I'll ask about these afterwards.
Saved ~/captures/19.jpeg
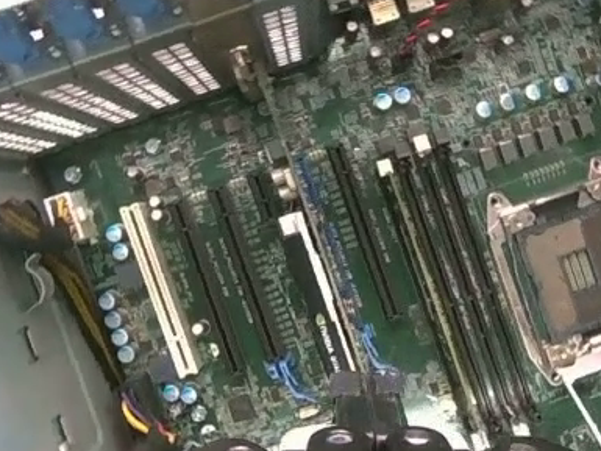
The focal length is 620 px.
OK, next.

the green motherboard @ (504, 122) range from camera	0.30 metres
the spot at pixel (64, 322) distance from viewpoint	0.29 metres
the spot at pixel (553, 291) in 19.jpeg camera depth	0.30 metres
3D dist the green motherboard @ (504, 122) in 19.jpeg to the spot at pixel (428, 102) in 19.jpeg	0.04 metres
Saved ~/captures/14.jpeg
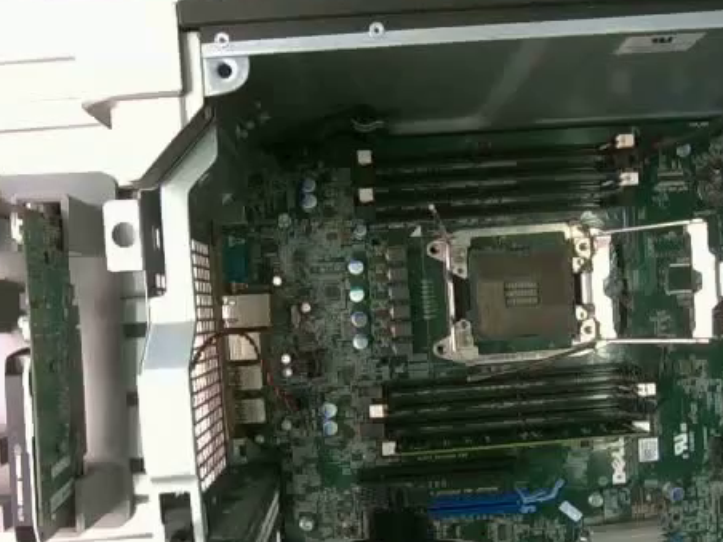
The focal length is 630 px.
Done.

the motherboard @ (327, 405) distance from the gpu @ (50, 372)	0.14 metres
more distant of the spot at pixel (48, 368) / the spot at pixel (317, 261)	The spot at pixel (317, 261)
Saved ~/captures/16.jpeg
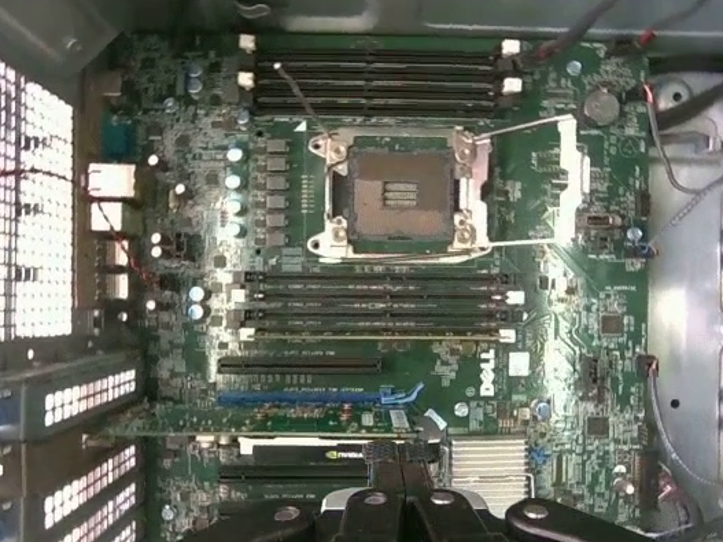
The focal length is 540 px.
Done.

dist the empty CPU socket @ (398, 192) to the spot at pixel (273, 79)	0.09 metres
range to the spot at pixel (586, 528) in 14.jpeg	0.34 metres
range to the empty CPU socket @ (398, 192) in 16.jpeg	0.31 metres
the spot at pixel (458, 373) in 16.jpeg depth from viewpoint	0.30 metres
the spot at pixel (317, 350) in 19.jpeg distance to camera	0.31 metres
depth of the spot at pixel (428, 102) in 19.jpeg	0.30 metres
